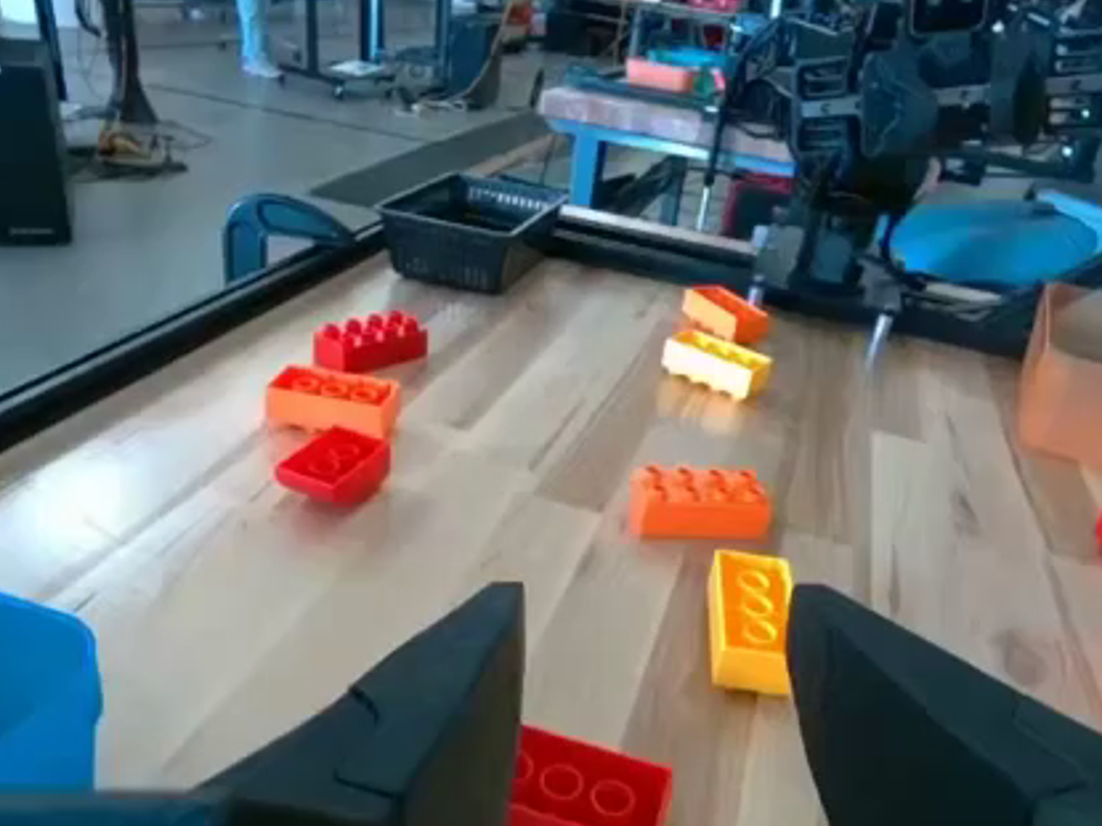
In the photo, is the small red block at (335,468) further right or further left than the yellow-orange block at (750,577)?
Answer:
left
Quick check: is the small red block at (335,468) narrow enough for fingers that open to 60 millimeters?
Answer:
Yes.
